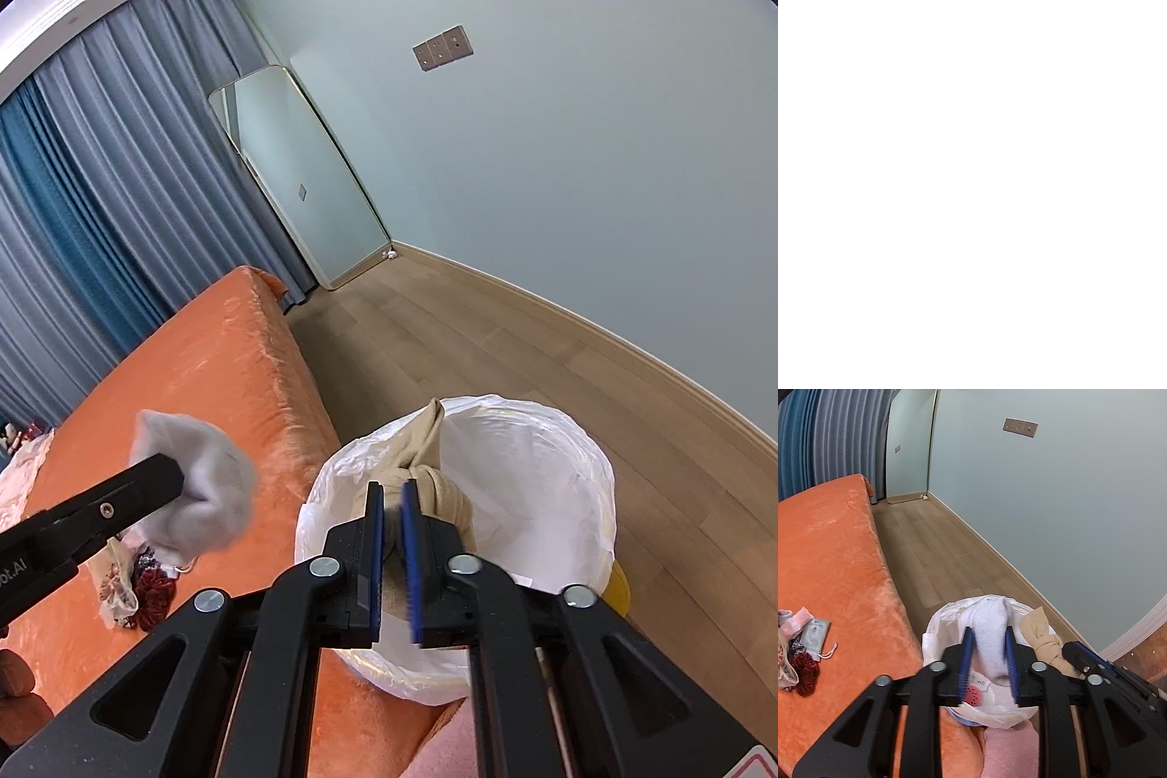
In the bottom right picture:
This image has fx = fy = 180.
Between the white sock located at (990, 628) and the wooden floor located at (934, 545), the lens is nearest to the white sock.
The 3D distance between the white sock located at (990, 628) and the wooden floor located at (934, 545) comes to 1297 millimeters.
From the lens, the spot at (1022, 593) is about 1148 millimeters away.
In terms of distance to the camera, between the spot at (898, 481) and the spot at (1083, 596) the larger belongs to the spot at (898, 481).
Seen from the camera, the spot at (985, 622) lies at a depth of 132 millimeters.
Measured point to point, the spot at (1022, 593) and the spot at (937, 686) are 1128 millimeters apart.
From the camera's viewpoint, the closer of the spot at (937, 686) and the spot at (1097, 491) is the spot at (937, 686).
